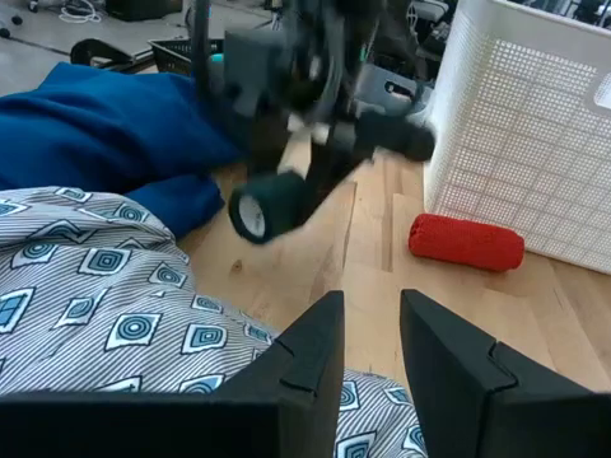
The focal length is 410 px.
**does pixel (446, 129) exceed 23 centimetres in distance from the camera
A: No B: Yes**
B: Yes

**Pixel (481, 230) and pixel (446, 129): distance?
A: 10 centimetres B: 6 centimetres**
A: 10 centimetres

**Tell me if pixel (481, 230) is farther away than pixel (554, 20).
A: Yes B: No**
A: Yes

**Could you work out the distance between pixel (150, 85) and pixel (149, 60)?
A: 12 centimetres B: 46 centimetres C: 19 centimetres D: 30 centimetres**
D: 30 centimetres

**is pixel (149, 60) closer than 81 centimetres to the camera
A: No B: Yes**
B: Yes

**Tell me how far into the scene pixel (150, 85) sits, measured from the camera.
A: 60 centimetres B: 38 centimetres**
B: 38 centimetres

